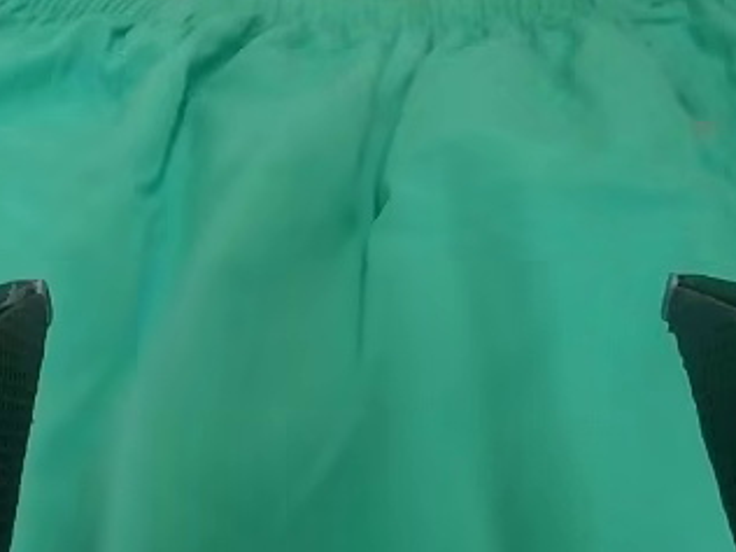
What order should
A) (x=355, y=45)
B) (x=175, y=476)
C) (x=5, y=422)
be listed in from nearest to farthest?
(x=5, y=422) < (x=175, y=476) < (x=355, y=45)

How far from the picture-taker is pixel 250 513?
171mm

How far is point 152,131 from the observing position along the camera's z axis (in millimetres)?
217

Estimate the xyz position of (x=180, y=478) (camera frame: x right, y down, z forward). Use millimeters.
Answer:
(-36, 38, 174)

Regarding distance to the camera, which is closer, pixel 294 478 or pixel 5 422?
pixel 5 422

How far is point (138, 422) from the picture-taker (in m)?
0.179

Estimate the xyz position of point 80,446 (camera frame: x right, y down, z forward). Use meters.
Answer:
(-0.058, 0.034, 0.182)

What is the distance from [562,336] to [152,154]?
0.102 metres

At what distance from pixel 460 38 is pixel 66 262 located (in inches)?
4.57

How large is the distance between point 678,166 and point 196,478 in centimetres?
12.2

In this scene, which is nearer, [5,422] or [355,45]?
[5,422]

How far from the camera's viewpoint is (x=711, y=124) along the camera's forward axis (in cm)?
22.7

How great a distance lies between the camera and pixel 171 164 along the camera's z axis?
21.6cm

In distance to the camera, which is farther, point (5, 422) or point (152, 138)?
point (152, 138)

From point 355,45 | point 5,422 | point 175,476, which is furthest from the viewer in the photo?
point 355,45

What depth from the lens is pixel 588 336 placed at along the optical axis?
0.624 ft

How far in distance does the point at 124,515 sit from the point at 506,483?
7.2cm

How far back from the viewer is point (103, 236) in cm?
20.6

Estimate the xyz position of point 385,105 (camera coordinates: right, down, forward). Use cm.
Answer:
(0.4, -4.2, 22.7)

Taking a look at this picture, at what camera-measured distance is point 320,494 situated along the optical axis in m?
0.175

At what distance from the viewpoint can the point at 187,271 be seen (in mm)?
196

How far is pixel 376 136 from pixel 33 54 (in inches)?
3.80

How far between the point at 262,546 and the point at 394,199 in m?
0.083
